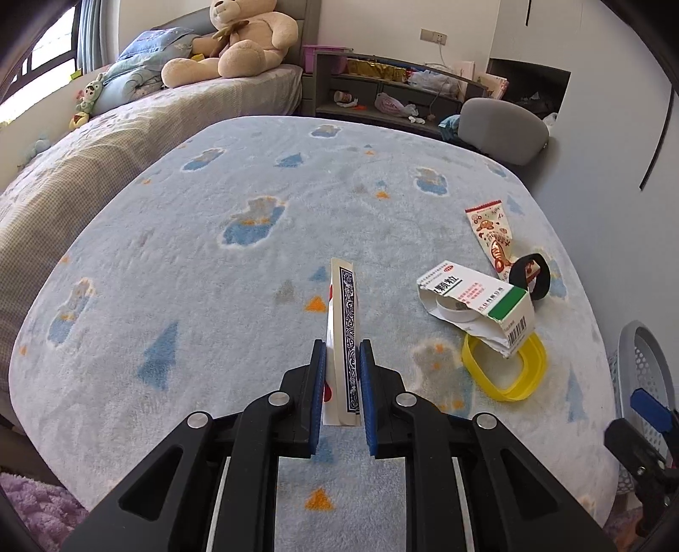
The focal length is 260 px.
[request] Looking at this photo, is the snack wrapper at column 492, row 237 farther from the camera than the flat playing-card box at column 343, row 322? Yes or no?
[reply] yes
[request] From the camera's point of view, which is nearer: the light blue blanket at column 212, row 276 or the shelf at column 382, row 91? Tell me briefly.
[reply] The light blue blanket is the nearer one.
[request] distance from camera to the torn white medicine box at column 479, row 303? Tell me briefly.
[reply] 147mm.
